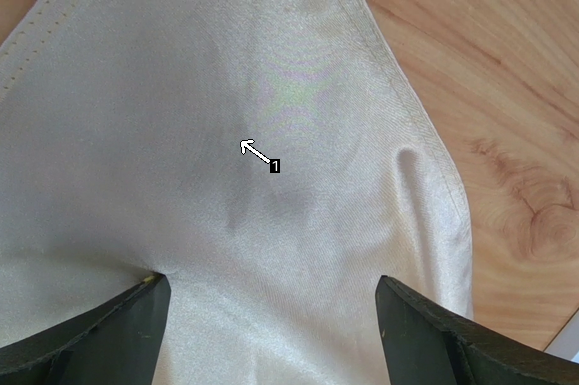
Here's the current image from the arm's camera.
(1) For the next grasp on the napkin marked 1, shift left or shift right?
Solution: The napkin marked 1? left.
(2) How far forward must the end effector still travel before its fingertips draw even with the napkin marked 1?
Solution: Something like 1.4 inches.
